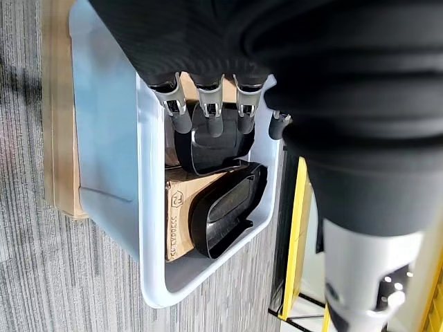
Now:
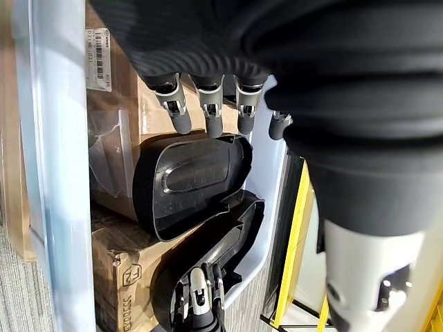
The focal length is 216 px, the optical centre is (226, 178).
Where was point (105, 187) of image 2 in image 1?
hidden
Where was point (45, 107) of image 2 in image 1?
hidden
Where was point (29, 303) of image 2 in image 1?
[65, 272]
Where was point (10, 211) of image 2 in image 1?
[59, 177]
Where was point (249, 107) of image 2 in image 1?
on the gripper
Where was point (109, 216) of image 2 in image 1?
hidden
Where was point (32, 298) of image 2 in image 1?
[67, 268]
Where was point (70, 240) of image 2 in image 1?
[155, 137]
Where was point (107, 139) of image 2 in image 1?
hidden
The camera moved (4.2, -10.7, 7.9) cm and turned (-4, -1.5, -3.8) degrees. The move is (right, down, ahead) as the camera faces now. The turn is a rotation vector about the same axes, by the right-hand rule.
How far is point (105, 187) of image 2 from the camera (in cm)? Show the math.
Same point in image 1: hidden, so can't triangulate
Estimated depth ≈ 29.1 cm
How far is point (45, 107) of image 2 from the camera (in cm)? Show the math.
Same point in image 1: hidden, so can't triangulate
Estimated depth ≈ 12.9 cm
